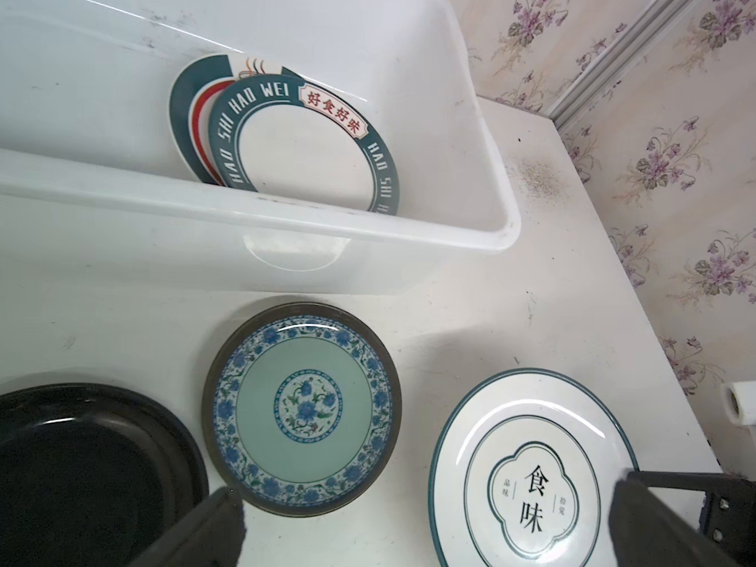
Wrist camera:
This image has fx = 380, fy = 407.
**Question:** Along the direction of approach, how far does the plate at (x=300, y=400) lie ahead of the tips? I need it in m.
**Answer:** Roughly 0.168m.

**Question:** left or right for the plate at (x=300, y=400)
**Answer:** Left, judging by the image.

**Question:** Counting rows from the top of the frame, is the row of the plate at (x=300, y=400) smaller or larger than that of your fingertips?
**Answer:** The row number is smaller for the plate at (x=300, y=400).

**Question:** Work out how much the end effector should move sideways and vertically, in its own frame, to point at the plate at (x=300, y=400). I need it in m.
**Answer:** It's 0.103m left and 0.121m down in the gripper's frame.

